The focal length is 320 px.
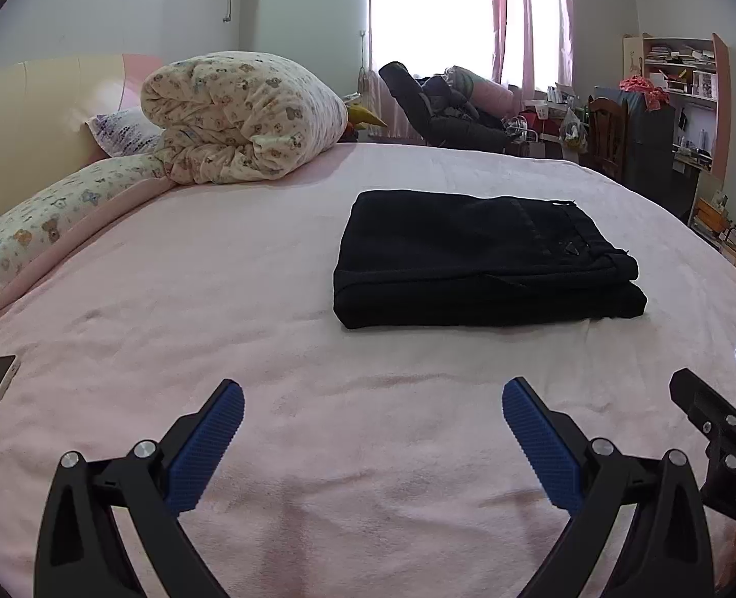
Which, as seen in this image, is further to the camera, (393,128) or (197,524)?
(393,128)

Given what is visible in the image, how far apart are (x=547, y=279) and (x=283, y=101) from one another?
2.072 feet

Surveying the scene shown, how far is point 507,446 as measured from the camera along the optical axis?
5.66 inches

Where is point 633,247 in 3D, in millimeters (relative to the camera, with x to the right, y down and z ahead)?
(460, -88, 394)

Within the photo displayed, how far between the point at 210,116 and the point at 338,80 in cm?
180.5

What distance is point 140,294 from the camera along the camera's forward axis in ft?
0.893

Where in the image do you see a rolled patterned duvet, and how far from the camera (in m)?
(242,119), 0.585 m

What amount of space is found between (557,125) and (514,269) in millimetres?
2157

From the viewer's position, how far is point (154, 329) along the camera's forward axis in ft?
0.747

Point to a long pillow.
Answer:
[43,226]

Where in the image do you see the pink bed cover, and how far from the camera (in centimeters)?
[273,318], 24.6 centimeters

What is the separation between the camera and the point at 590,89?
5.524 feet

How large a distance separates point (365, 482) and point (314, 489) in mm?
24

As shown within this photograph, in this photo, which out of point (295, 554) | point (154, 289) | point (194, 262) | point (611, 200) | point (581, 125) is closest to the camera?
point (295, 554)

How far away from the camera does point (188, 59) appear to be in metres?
0.519

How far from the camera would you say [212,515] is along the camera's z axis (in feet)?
0.345

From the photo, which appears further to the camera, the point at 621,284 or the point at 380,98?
the point at 380,98

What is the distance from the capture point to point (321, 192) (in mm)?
566

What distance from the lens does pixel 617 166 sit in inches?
51.55

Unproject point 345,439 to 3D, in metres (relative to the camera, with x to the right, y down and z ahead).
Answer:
(-0.012, 0.072, 0.150)
